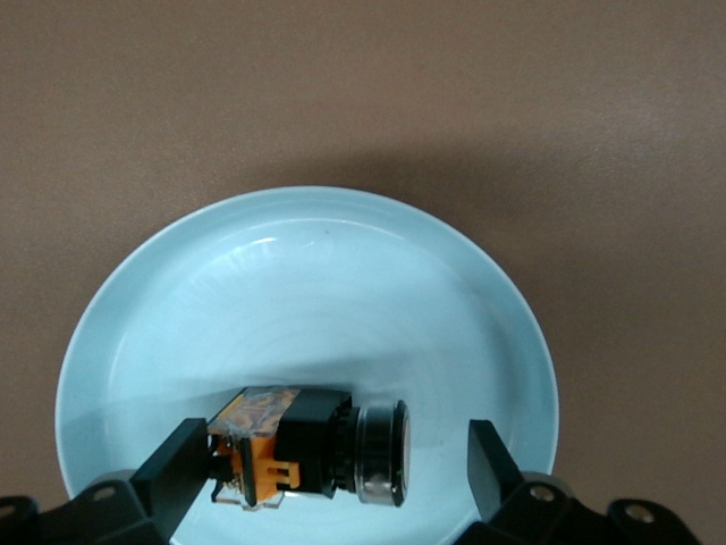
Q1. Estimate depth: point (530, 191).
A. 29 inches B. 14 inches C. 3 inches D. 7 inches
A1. D. 7 inches

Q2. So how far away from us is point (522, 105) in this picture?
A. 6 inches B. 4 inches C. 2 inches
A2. A. 6 inches

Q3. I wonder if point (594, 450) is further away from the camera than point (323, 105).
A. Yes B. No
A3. A. Yes

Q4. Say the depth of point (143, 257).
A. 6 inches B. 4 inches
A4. A. 6 inches

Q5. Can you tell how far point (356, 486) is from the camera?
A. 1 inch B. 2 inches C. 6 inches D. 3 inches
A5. C. 6 inches

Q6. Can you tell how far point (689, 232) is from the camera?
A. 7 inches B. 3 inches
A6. A. 7 inches

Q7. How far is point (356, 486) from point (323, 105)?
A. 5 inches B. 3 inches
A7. A. 5 inches

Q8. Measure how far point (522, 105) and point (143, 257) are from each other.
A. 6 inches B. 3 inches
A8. A. 6 inches

